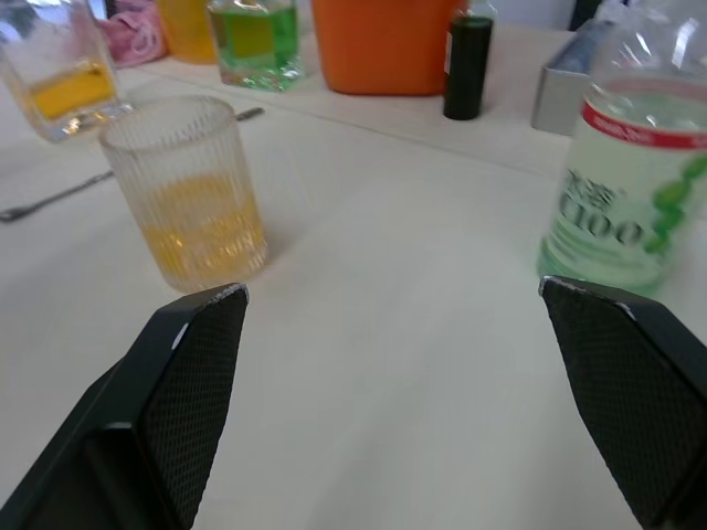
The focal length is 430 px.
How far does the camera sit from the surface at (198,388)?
The surface at (198,388) is at a depth of 7.2 centimetres.
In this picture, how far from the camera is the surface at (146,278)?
The surface at (146,278) is at a depth of 27.2 centimetres.
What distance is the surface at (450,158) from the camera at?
Along the camera's viewing axis, the surface at (450,158) is 36.3 centimetres out.
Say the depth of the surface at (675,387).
Looking through the camera, the surface at (675,387) is about 6.0 centimetres away.
